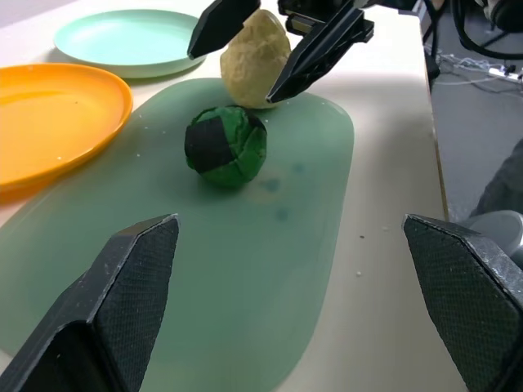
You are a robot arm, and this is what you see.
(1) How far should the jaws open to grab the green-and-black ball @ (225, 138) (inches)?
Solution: 2.2 inches
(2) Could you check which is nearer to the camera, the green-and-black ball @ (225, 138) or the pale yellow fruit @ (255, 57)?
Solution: the green-and-black ball
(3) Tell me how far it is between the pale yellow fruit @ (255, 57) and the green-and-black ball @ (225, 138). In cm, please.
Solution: 10.9 centimeters
